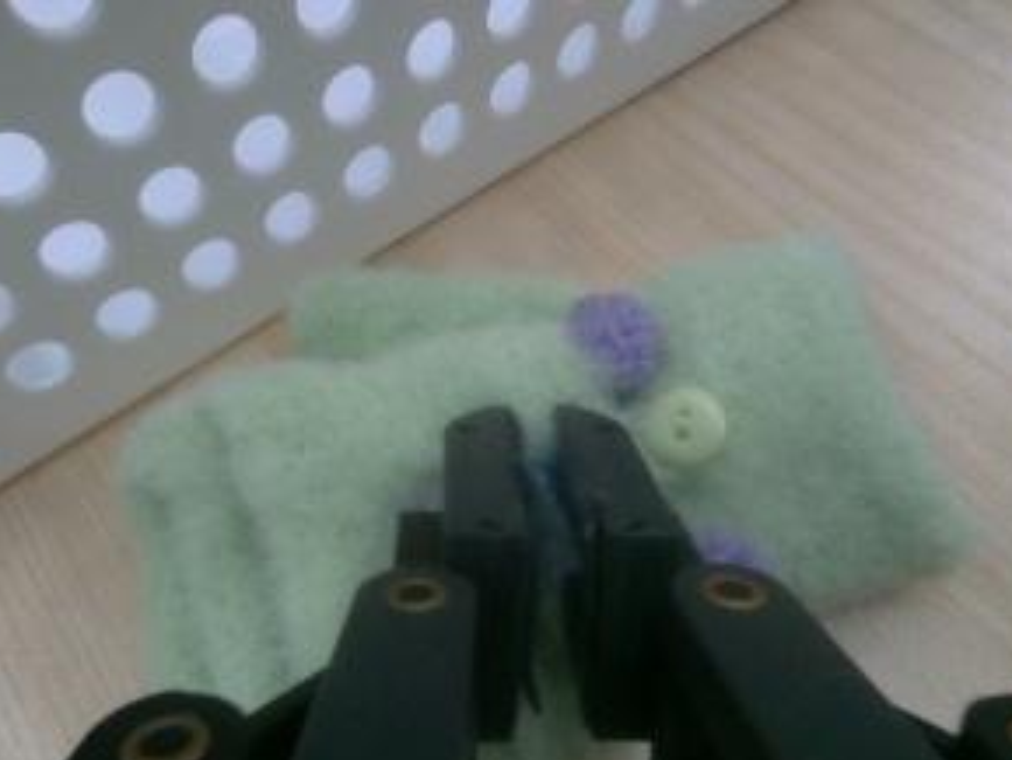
Prompt: For my lab report, what is the width of the purple pom-pom seen at (614, 334) (millimetres)? Answer in JSON.
Response: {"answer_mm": 14}

